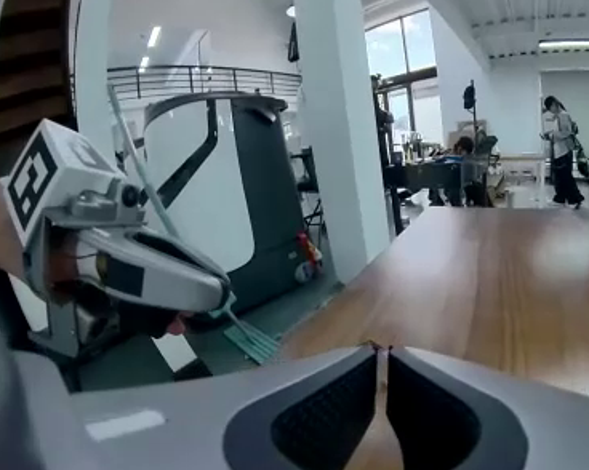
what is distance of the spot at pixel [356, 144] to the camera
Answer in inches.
37.5 in.
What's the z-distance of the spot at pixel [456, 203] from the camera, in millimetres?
1132 mm.
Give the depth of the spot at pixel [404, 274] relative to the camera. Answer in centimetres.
42.0 cm.
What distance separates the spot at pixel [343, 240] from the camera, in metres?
1.176 m.
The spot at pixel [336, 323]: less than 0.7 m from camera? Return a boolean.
True
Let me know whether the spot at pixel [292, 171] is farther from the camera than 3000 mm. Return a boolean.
False
